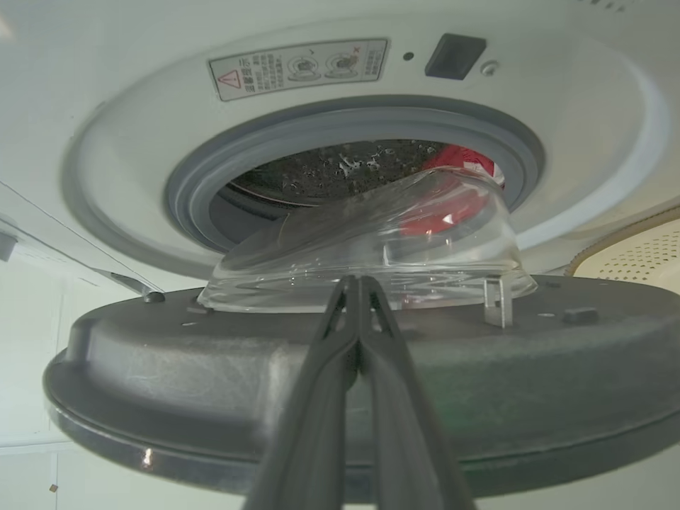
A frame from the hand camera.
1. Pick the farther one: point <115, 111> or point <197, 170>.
point <197, 170>
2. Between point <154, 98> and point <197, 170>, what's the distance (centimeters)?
6.0 cm
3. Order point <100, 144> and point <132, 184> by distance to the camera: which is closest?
point <100, 144>
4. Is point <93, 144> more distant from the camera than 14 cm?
yes
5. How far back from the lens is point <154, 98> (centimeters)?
18.5 cm
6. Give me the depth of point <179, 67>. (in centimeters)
16.8 cm
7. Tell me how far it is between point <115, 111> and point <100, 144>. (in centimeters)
3.2 cm
